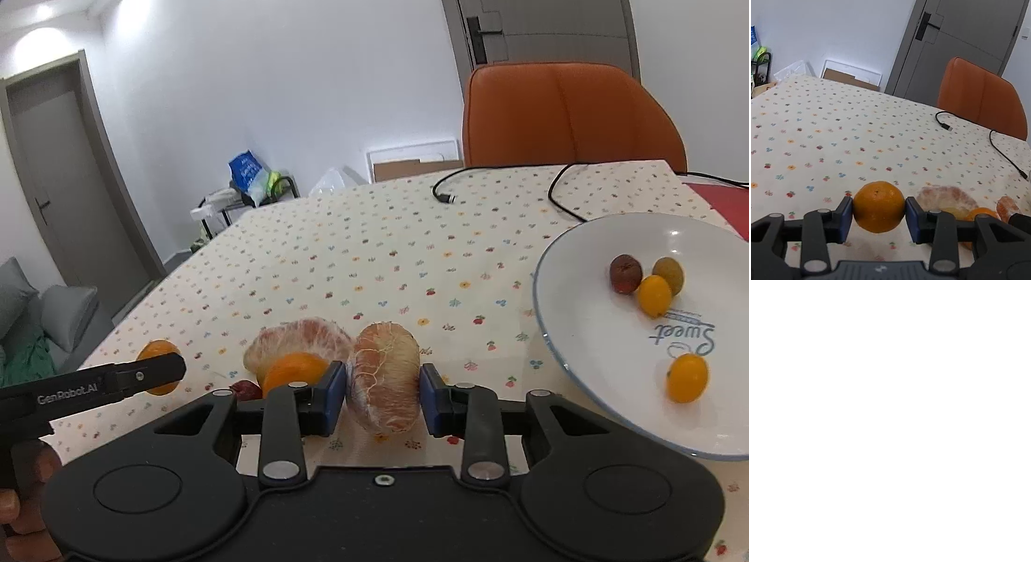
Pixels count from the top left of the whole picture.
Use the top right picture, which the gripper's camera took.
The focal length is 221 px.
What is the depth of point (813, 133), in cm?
28.7
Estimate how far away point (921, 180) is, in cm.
27.1
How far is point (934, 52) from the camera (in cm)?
154.8
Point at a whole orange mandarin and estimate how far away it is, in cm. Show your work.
Location: (878, 207)
Endpoints: (878, 180), (878, 233)
Span in the image = 233 - 180 = 53 px
True span ≈ 3.5 cm
Distance = focal length · true span / span in the image = 221 · 3.5 / 53 = 14.6 cm
